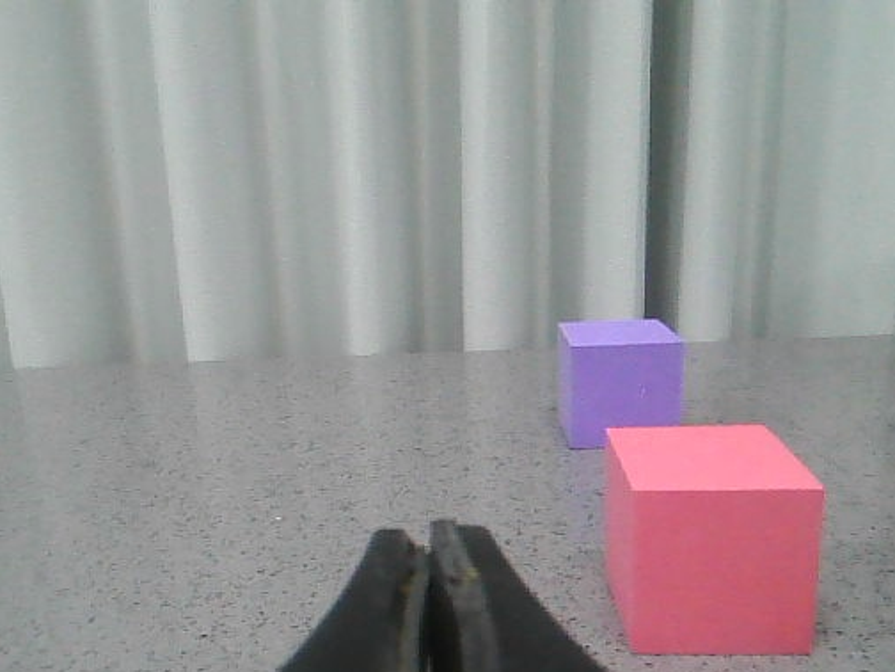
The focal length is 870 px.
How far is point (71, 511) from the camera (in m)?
0.435
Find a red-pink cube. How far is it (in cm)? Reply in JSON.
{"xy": [714, 507], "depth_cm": 27.9}
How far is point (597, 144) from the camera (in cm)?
68.2
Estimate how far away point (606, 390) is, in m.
0.477
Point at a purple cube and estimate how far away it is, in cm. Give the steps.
Location: (620, 365)
Endpoints: (560, 384), (681, 384)
Span in pixels = 681 − 560 = 121 px
Physical span ≈ 6.5 cm
Depth = focal length × physical span / span in pixels = 870 × 6.5 / 121 = 46.7 cm
